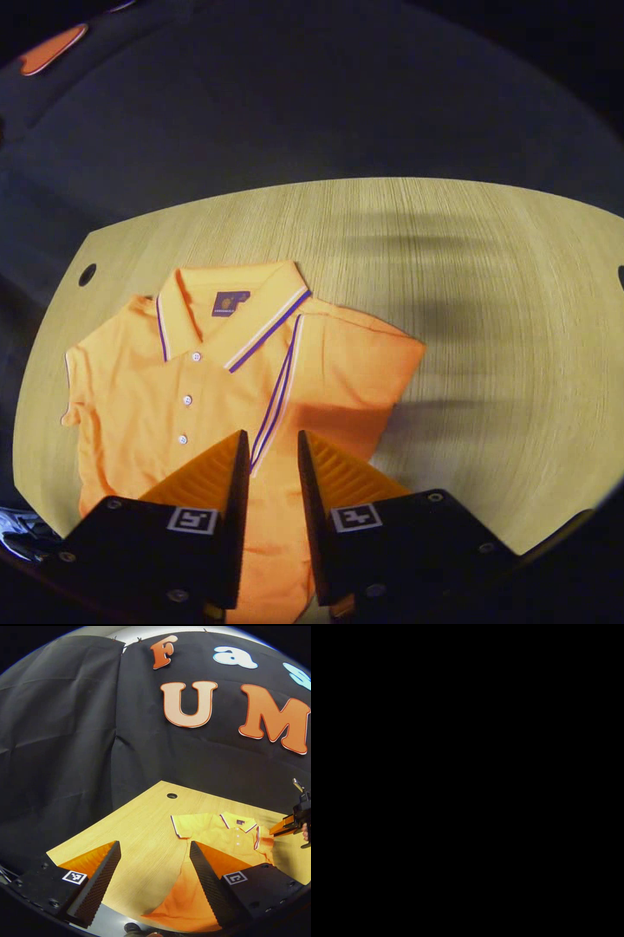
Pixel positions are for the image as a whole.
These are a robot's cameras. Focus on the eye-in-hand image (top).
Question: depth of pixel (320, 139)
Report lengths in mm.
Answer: 231 mm

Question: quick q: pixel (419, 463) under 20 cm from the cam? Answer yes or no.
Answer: Yes

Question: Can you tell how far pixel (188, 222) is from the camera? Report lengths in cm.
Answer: 31.8 cm

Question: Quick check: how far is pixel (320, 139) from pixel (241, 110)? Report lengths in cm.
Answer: 8.6 cm

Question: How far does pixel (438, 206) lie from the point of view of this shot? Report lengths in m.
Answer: 0.229 m

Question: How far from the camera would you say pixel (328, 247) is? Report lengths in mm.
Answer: 237 mm

